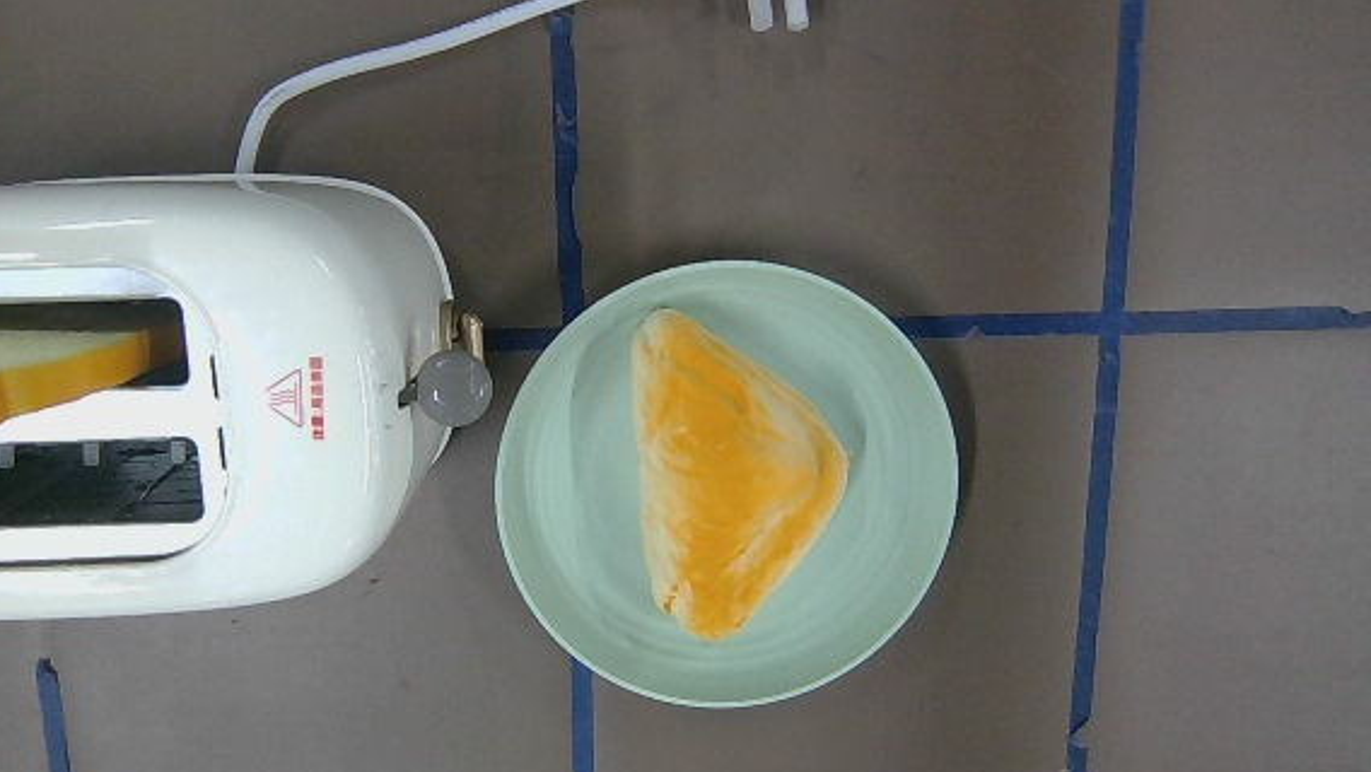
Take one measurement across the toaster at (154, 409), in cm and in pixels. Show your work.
Real span ≈ 12.9 cm
Opposite edges: (148, 180), (161, 610)
Span in pixels = √((161 − 148)² + (610 − 180)²) = 430 px
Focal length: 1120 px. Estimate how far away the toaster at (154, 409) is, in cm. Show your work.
Depth = focal length × real span ÷ span in pixels = 1120 × 12.9 ÷ 430 = 33.6 cm
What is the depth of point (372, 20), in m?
0.46
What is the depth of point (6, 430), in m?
0.33
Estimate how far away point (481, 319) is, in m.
0.49
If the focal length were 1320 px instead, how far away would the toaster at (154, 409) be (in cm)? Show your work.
Depth = focal length × real span ÷ span in pixels = 1320 × 12.9 ÷ 430 = 39.6 cm
